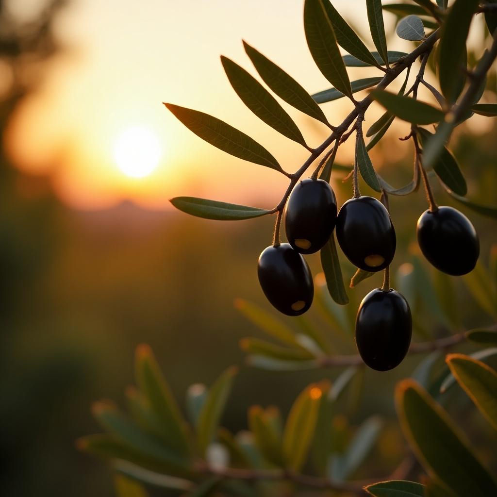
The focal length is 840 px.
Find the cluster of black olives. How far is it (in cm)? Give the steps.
Location: (367, 256)
Edges: (265, 248), (471, 269)
Apparent size = sqrt((471 - 265)^2 + (269 - 248)^2) = 207 px
Real size: about 5.9 cm
Depth = focal length * real size / apparent size = 840 * 5.9 / 207 = 23.9 cm
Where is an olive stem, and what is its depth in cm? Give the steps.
Location: (358, 110)
Edges: (270, 212), (439, 28)
Apparent size = sqrt((439 - 270)^2 + (212 - 28)^2) = 250 px
Real size: about 6.9 cm
Depth = focal length * real size / apparent size = 840 * 6.9 / 250 = 23.2 cm
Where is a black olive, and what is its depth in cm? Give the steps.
Location: (383, 329)
Edges: (381, 371), (384, 291)
Apparent size = sqrt((384 - 381)^2 + (371 - 291)^2) = 80 px
Real size: about 2.3 cm
Depth = focal length * real size / apparent size = 840 * 2.3 / 80 = 24.1 cm
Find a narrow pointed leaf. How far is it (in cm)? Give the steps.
Location: (223, 136)
Edges: (164, 104), (280, 167)
Apparent size = sqrt((280 - 164)^2 + (167 - 104)^2) = 132 px
Real size: about 3.9 cm
Depth = focal length * real size / apparent size = 840 * 3.9 / 132 = 24.8 cm
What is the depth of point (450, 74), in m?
0.201
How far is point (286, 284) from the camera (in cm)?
24.3
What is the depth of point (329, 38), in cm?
22.8
